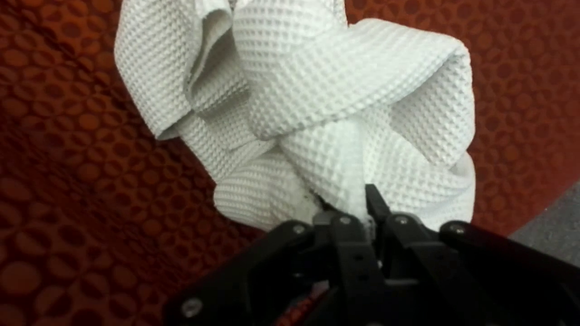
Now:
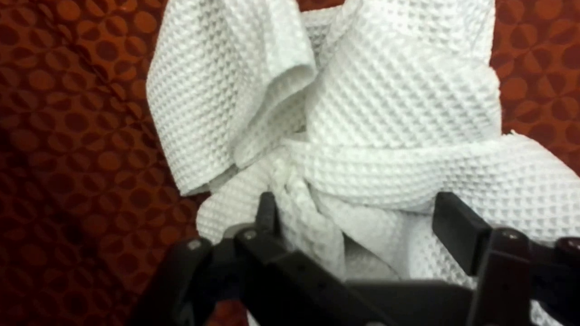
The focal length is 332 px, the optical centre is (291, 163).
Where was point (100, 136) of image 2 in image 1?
[76, 101]
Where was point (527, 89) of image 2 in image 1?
hidden
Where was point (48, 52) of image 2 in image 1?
[16, 34]
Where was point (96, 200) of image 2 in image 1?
[85, 153]
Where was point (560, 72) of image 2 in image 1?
[404, 13]
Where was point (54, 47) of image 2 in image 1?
[20, 30]
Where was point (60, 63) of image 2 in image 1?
[29, 43]
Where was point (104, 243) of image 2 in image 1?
[99, 186]
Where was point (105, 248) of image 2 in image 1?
[101, 189]
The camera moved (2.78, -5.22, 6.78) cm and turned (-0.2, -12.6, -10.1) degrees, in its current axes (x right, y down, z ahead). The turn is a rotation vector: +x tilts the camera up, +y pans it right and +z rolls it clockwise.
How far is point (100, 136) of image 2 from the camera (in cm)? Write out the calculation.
In image 1: (76, 101)
Lens distortion: small
With the camera's turn undone = (76, 101) rotated by (0.2, 12.6, 10.1) degrees = (180, 79)
Disparity in x = 180 − 100 = 80 px
Pixels from centre = 180 − 291 = -111 px
Depth = (focal length × move right − pixels from centre × move ahead) / disparity = (332 × 2.78 − (-111) × 6.78) / 80 = (922.96 − (-752.58)) / 80 = 1675.54 / 80 = 20.9 cm
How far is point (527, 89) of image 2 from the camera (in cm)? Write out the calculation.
In image 1: hidden, so can't triangulate
Depth by eye ≈ 17.7 cm
